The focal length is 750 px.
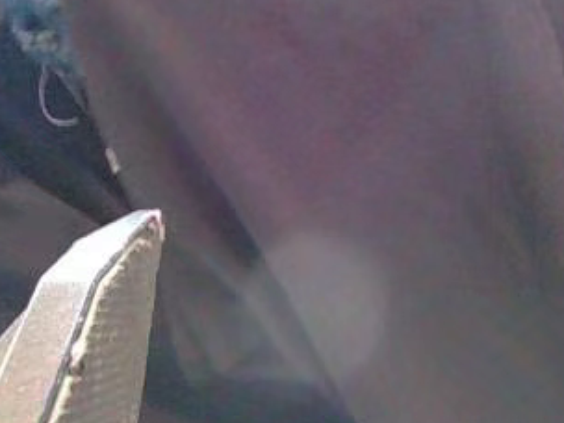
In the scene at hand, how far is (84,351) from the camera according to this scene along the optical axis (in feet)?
0.277

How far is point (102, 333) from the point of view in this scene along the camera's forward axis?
0.294 ft

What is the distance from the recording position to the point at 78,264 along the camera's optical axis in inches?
3.72

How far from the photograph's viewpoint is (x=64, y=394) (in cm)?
7.9

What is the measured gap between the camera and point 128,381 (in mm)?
95

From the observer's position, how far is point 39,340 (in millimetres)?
84

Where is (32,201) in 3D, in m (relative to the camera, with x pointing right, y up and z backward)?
(-0.101, 0.005, -0.313)

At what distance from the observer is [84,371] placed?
83 millimetres

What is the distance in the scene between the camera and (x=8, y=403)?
77 millimetres

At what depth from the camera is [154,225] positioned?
0.111m
